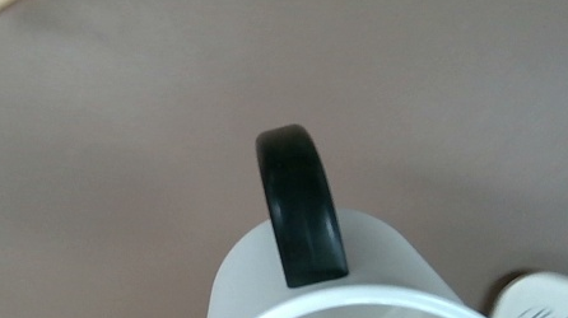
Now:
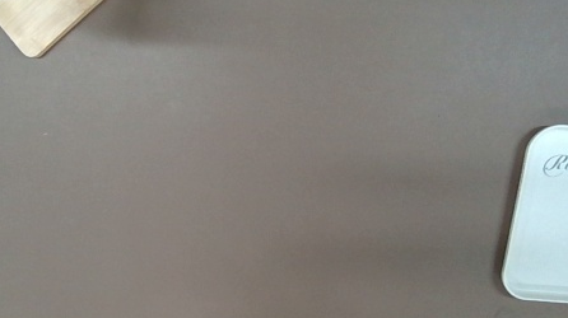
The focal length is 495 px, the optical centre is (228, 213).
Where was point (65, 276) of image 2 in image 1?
out of view
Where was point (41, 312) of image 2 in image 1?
out of view
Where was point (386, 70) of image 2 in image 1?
[346, 163]
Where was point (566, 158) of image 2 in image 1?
[549, 313]
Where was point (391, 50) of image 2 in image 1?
[357, 139]
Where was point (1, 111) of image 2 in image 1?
out of view
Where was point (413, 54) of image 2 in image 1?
[383, 149]
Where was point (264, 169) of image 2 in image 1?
[174, 254]
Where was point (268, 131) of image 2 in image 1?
[185, 209]
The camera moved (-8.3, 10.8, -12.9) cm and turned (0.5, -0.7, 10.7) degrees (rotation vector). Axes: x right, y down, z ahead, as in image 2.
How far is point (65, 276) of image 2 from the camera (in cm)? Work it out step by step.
Match in image 1: out of view, so can't triangulate
Depth ≈ 65.6 cm
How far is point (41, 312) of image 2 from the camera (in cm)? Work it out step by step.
Match in image 1: out of view, so can't triangulate
Depth ≈ 66.8 cm
